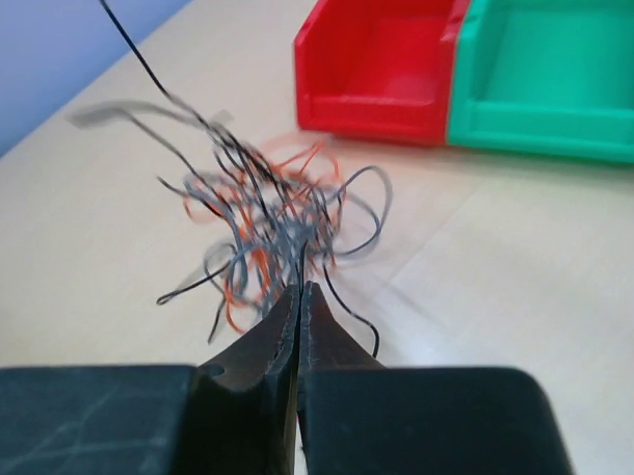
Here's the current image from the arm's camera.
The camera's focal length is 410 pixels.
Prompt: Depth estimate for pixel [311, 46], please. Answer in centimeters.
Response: 31.1 centimeters.

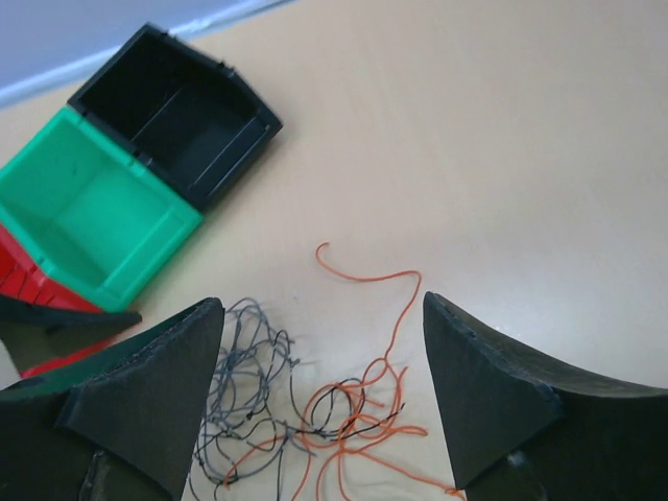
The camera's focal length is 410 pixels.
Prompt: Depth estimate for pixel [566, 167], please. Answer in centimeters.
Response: 35.7 centimeters.

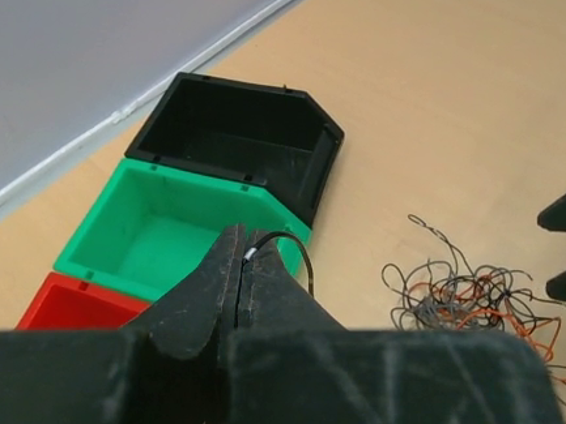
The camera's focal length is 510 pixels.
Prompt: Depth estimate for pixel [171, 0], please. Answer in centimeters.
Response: 58.2 centimeters.

